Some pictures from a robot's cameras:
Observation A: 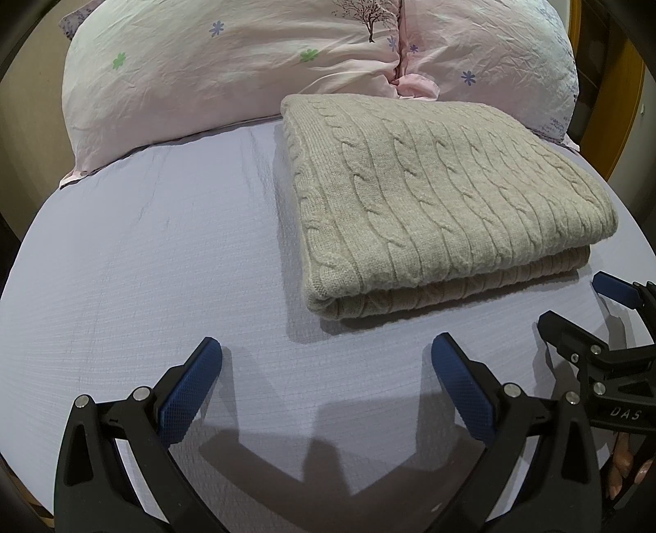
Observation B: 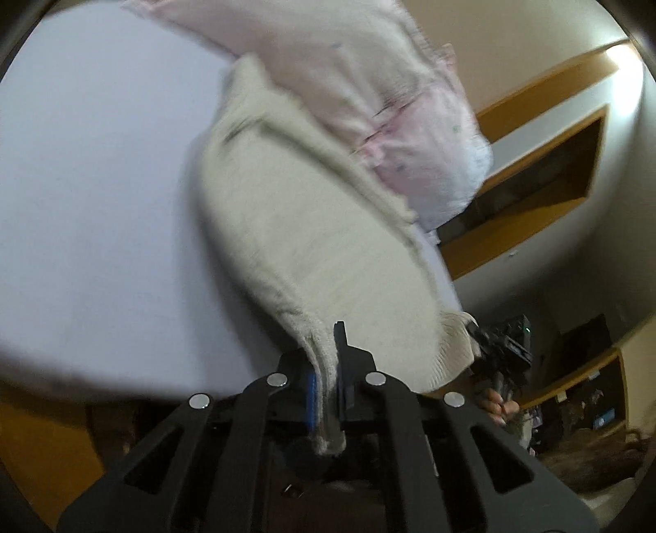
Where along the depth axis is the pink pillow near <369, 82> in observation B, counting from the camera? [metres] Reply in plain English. I'd say 0.383m.
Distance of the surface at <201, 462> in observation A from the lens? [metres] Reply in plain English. Estimated at 0.074m.
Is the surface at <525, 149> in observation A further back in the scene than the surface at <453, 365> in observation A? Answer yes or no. Yes
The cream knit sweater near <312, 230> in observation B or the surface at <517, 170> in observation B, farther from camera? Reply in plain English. That's the surface at <517, 170> in observation B.
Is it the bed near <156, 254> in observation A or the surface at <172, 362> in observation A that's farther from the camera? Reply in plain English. The bed near <156, 254> in observation A is the more distant one.
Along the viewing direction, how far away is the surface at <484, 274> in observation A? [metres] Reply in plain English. 0.114m from the camera.
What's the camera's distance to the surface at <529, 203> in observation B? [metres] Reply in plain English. 1.686m or so.
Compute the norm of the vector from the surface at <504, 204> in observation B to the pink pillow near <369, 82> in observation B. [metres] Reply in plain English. Around 2.183m, point to point.
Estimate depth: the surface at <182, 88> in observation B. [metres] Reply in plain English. Somewhere near 0.162m.
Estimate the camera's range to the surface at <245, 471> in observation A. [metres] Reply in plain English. I'd estimate 0.074m.
